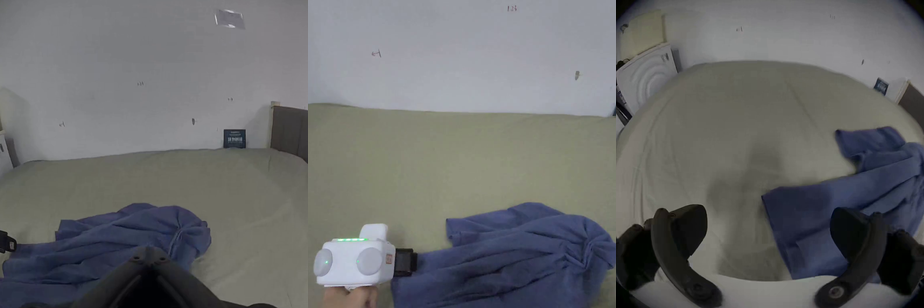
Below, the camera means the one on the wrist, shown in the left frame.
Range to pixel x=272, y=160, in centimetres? 74.8
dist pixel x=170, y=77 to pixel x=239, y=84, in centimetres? 48.2
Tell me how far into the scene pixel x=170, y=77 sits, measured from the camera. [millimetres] 1037
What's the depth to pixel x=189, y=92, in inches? 41.6
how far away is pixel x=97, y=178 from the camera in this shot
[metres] 0.742
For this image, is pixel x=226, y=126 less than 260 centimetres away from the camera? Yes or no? Yes
